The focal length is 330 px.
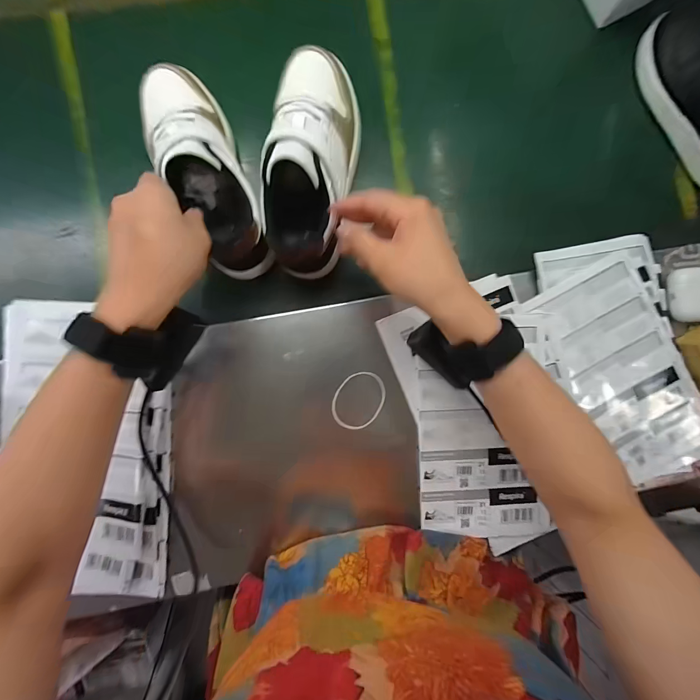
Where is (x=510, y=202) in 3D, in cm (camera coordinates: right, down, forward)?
(37.6, -34.6, 76.9)

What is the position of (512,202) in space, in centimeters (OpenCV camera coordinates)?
(38.0, -34.5, 76.6)

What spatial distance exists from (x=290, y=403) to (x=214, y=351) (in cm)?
16.1

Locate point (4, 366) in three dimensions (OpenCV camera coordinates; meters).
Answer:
(-0.342, 0.017, 0.324)

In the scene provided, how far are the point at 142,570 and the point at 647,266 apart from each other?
2.056 ft

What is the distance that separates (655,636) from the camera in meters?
0.17

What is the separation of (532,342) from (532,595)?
0.852 ft

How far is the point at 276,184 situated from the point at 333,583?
0.35 metres

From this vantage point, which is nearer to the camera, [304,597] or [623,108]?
[304,597]

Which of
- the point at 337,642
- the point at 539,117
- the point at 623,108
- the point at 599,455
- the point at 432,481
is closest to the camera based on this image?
the point at 337,642

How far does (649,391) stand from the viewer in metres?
0.36

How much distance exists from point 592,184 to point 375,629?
30.49 inches

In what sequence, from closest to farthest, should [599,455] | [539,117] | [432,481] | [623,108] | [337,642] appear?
[337,642] < [599,455] < [432,481] < [623,108] < [539,117]

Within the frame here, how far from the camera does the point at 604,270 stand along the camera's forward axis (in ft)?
1.18

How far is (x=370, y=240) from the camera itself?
26.0 centimetres

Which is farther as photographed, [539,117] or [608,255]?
[539,117]

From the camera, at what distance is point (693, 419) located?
0.36m

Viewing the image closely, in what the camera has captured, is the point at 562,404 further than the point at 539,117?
No

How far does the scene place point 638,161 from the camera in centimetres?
55.0

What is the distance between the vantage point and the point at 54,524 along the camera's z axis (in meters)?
0.21

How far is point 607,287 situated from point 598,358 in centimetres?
7.9

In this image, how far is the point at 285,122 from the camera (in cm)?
28.8

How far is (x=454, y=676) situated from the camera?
18.0 centimetres
